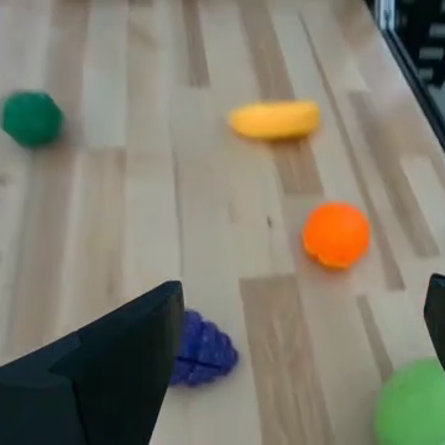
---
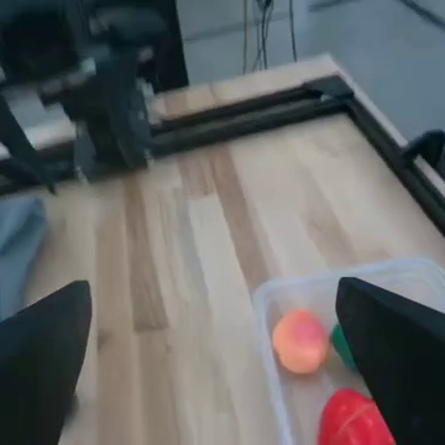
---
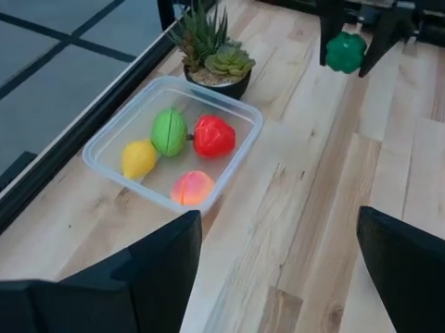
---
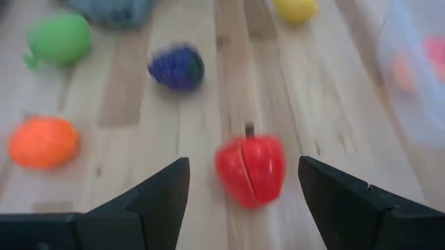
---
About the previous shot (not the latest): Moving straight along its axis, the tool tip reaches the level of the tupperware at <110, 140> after 26.1 centimeters.
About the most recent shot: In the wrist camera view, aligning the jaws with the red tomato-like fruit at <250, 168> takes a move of 0.9 centimeters to the right and 3.1 centimeters down.
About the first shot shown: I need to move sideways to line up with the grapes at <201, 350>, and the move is 4.9 centimeters to the left.
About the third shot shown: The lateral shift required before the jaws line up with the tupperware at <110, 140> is 18.4 centimeters to the left.
